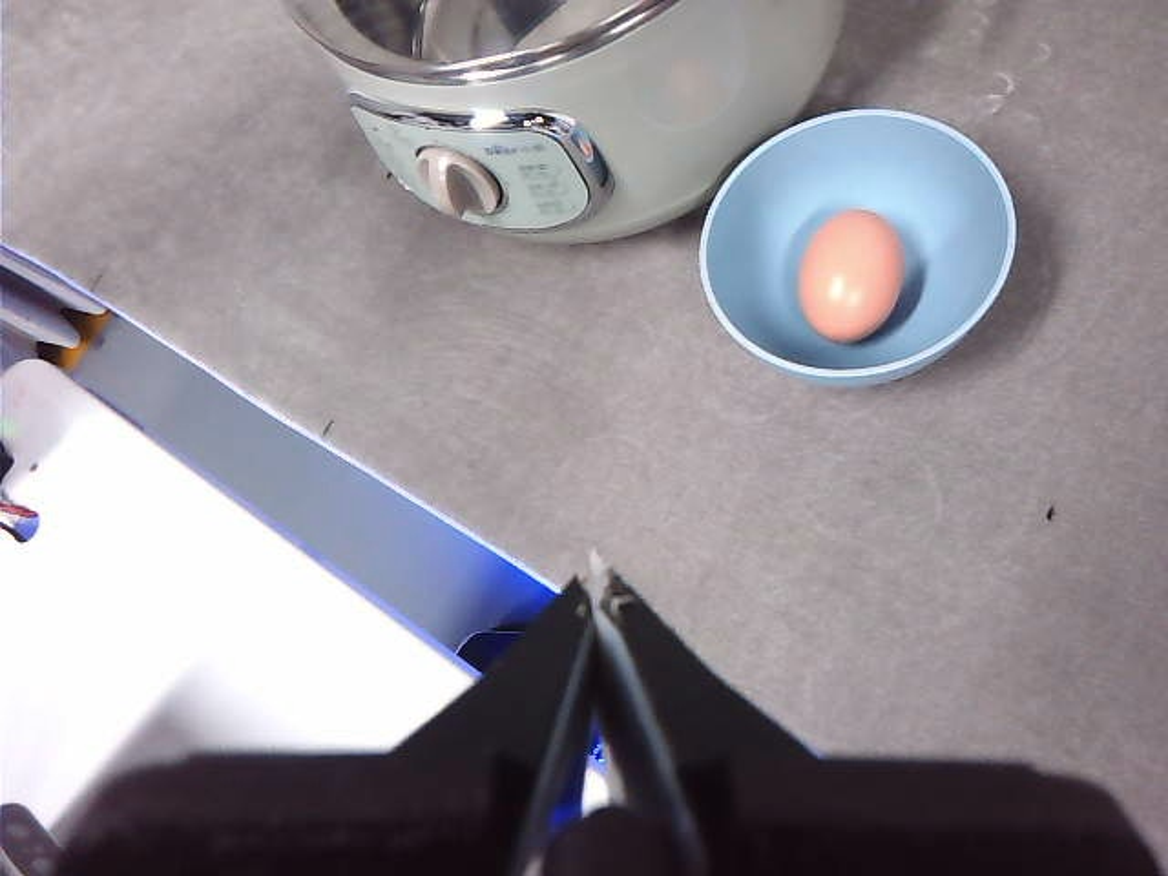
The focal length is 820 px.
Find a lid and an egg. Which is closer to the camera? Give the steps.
Lid: pixel (415, 41), depth ≈ 40.4 cm
Egg: pixel (853, 260), depth ≈ 34.5 cm
Depths: 34.5 < 40.4
Closer to the camera: egg
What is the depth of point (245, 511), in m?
0.453
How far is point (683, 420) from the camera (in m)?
0.386
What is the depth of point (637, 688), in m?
0.092
